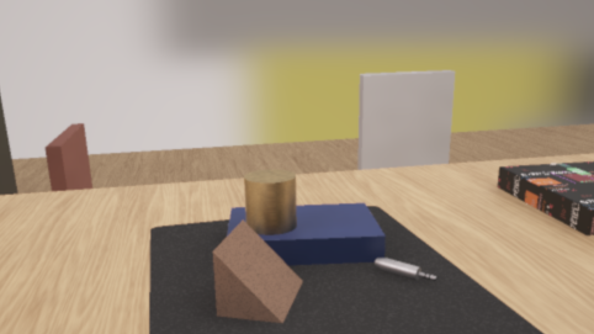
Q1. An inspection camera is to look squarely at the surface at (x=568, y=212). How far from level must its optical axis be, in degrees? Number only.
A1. 0

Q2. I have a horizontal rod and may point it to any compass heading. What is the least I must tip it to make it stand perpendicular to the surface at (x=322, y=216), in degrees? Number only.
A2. 90

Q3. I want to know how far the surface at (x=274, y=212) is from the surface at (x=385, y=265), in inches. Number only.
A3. 3.8

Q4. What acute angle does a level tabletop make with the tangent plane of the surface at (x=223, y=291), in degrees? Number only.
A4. 90

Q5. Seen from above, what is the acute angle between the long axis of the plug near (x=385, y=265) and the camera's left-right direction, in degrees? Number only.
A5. 38

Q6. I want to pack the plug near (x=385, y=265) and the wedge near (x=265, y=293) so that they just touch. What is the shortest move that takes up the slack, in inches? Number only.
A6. 2.4

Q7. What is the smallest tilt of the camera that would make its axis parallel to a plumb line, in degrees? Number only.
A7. 76

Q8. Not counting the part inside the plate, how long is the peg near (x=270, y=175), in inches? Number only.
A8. 1.7

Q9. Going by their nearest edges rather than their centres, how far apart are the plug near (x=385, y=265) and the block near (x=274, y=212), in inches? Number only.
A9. 0.4

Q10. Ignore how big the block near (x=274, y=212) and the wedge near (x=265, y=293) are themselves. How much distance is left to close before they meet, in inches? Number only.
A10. 0.6

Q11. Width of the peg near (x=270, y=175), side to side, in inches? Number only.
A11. 1.7

